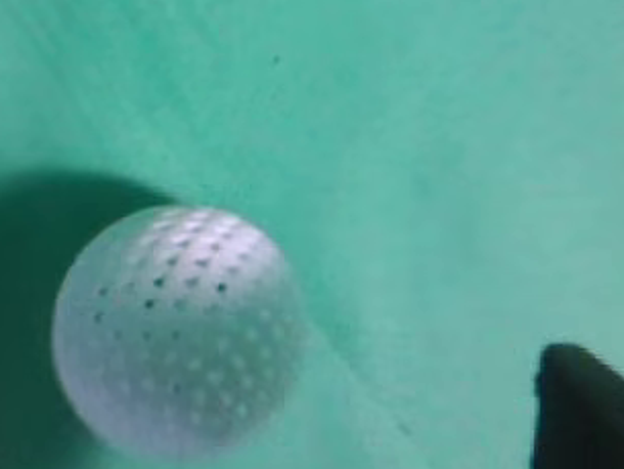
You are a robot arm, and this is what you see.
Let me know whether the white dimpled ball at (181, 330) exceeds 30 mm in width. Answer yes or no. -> yes
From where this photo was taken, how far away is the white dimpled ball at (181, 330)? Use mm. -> 151 mm
